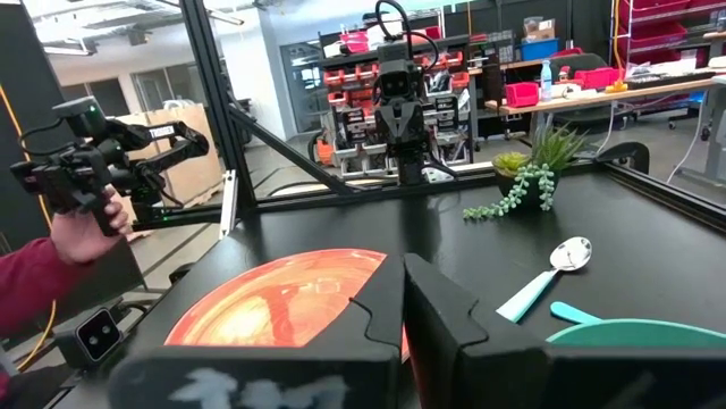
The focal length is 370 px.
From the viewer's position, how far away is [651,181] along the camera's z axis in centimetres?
57.3

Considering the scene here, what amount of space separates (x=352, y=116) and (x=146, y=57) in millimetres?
3679

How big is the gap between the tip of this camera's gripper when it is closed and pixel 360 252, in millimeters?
377

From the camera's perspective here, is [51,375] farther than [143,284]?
No

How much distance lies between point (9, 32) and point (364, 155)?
6.548 feet

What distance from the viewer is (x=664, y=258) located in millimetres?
400

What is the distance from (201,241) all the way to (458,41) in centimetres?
258.3

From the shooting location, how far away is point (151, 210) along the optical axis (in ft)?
2.69

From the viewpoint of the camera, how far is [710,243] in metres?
0.41

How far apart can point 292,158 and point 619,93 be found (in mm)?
2128

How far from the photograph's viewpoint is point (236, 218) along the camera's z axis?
0.78 meters

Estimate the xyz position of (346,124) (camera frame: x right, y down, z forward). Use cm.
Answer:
(-11.6, -50.7, 224.4)

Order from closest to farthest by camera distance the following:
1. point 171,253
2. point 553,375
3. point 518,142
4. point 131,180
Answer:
point 553,375
point 131,180
point 171,253
point 518,142

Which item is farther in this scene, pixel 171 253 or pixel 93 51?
pixel 93 51

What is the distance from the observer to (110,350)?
0.40 metres

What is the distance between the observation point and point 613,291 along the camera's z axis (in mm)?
363

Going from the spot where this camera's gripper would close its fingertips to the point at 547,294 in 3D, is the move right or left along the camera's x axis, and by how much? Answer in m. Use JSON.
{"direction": "right", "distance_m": 0.180}

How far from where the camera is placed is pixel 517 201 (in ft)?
1.88

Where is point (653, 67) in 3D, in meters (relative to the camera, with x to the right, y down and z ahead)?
(1.868, -0.897, 2.313)

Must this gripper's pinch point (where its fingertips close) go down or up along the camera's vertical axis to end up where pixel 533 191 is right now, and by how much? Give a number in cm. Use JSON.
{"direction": "up", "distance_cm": 4.2}

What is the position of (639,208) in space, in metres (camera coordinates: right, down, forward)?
(0.400, 0.003, 0.522)

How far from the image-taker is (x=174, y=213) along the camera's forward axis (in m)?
0.83

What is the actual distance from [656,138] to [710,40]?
0.92m

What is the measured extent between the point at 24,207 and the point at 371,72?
2094mm

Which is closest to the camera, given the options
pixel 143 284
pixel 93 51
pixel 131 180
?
pixel 131 180

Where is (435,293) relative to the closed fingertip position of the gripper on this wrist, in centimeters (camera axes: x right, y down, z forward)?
(0.4, 0.0, -3.3)
